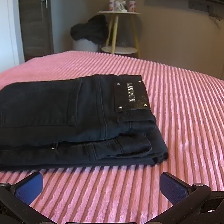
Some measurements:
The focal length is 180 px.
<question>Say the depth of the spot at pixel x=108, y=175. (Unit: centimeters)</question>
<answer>Estimated at 23.2cm.</answer>
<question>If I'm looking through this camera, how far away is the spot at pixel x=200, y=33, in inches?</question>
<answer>56.1in.</answer>
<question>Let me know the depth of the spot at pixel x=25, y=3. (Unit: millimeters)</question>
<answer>Roughly 2192mm from the viewpoint.</answer>
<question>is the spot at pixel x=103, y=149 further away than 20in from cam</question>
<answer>Nope</answer>
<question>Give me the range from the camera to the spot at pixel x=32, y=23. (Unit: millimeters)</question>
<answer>It's 2329mm away.</answer>
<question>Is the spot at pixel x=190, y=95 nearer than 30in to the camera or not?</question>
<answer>Yep</answer>
